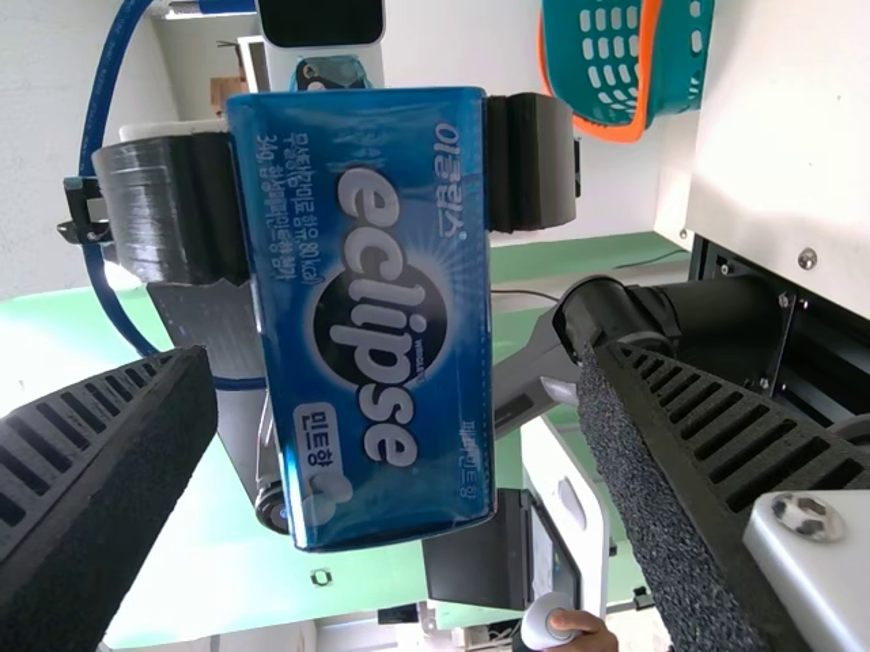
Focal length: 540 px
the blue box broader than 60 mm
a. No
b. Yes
a. No
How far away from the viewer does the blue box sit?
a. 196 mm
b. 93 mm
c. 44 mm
b. 93 mm
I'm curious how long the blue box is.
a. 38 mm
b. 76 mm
b. 76 mm
